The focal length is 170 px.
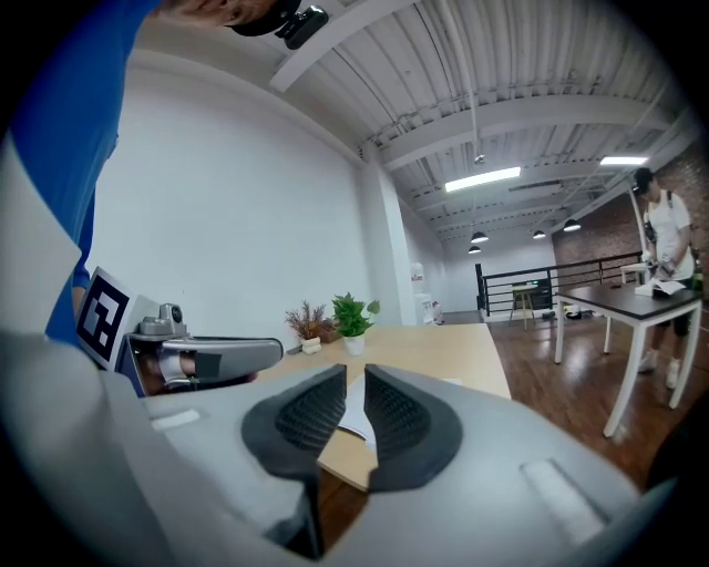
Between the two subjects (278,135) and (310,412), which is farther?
(278,135)

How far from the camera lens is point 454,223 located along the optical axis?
446.0 centimetres

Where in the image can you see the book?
(357, 423)

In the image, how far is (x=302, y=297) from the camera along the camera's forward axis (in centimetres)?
105.7

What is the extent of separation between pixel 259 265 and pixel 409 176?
3.10 m

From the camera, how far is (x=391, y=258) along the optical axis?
175.1 centimetres

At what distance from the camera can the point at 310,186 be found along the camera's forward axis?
1223 mm

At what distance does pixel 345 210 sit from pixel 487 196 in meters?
4.00

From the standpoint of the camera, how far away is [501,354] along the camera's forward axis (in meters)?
1.60

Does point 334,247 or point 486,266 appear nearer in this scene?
point 334,247

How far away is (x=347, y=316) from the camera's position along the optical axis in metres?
0.75

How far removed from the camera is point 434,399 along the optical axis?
0.200 feet

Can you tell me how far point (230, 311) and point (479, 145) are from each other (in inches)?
140.05

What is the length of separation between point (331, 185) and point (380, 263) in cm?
94.5

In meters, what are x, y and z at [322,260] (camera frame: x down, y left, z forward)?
(-0.164, 0.259, 1.249)

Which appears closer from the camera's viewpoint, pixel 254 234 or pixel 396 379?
pixel 396 379

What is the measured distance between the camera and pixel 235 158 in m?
0.73

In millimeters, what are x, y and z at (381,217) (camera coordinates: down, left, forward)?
(-730, -280, 1793)
